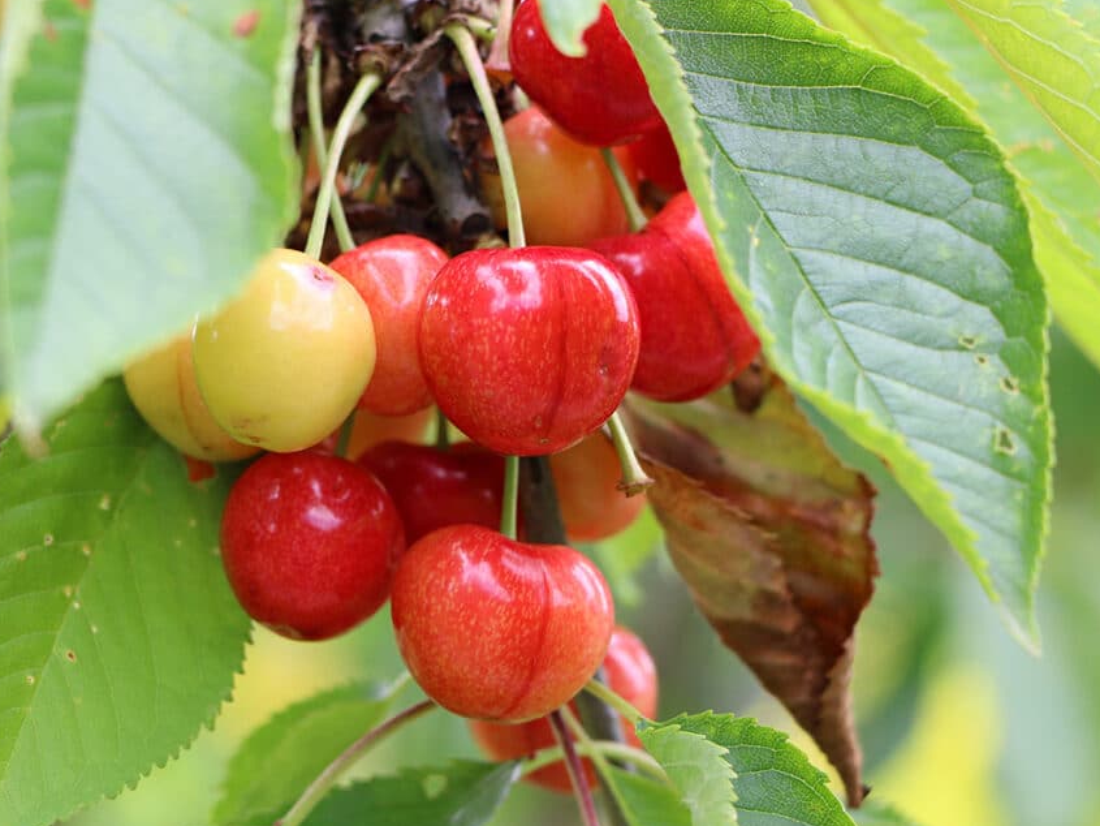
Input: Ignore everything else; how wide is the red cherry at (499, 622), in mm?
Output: Around 22 millimeters.
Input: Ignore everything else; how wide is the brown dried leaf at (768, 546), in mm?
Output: Around 24 millimeters.
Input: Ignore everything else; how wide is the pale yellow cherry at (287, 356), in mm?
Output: Around 18 millimeters.
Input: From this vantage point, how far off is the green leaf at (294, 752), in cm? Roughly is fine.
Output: Around 29 centimeters.
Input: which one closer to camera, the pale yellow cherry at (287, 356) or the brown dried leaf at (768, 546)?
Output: The pale yellow cherry.
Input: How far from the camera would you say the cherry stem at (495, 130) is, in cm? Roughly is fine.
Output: Around 22 centimeters.
